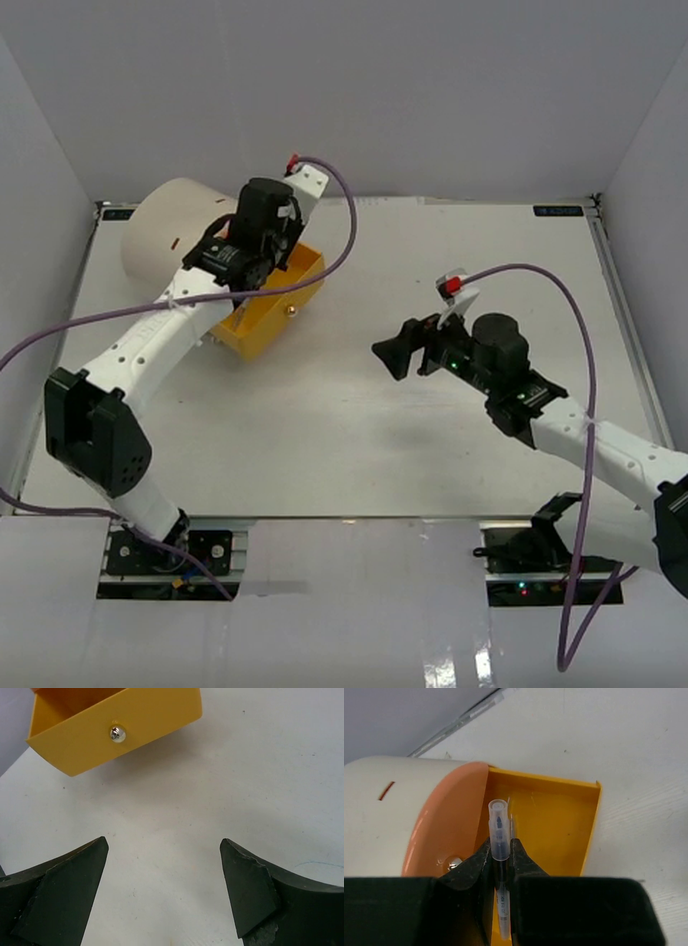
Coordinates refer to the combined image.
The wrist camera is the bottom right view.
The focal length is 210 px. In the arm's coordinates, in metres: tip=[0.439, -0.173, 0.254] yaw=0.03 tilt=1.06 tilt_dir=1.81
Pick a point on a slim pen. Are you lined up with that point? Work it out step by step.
Slim pen: pixel (498, 822)
Where the gripper would land if lowered vertically: (547, 845)
Gap right in the image ≈ 0.015 m, ignoring height (the point only appears left of the landing spot because of the viewpoint)
Gap up in the image ≈ 0.009 m
Image right, in the arm's axes = (cos(yaw), sin(yaw)) = (cos(0.03), sin(0.03)) = (1.000, 0.030)
Image up, in the arm's axes = (-sin(yaw), cos(yaw)) = (-0.030, 1.000)
Move = gap right × image right + gap up × image up = 0.015 × (1.000, 0.030) + 0.009 × (-0.030, 1.000) = (0.015, 0.009) m
New position = tip + move = (0.439, -0.173) + (0.015, 0.009) = (0.454, -0.164) m
Length of the move = √(0.015² + 0.009²) = 0.017 m
Lined up (within 0.02 m)? 0.017 < 0.02, so yes
